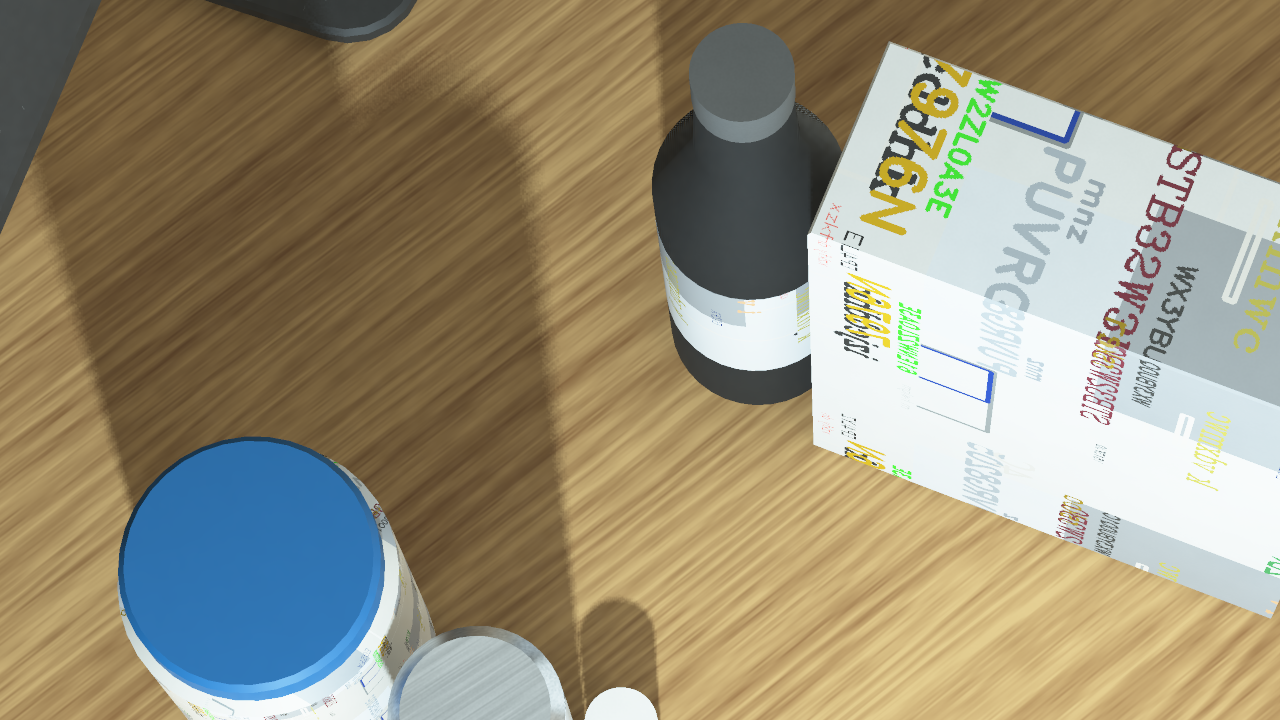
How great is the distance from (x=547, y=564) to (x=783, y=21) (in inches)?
8.26

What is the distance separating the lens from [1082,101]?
4.363 feet

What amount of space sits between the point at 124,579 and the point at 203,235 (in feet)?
0.696

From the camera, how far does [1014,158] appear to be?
1094 millimetres

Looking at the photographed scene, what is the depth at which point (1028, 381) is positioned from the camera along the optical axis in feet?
3.728

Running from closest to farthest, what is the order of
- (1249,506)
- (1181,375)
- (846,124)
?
(1181,375), (1249,506), (846,124)

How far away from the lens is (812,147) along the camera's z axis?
1.152 m

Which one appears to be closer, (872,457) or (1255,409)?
(1255,409)

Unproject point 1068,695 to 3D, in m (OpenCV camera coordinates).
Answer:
(0.141, 0.110, 1.269)

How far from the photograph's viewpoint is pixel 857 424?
4.112 feet

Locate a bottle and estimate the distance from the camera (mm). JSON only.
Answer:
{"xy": [742, 218], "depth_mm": 1150}

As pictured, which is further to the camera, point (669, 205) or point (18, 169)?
point (18, 169)

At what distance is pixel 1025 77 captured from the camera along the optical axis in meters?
1.334

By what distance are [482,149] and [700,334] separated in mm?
132

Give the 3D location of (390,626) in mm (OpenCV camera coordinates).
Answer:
(-75, 80, 1165)

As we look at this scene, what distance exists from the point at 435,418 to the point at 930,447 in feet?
0.575

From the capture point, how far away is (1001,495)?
126.4 cm

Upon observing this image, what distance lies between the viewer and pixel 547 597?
1.288 m
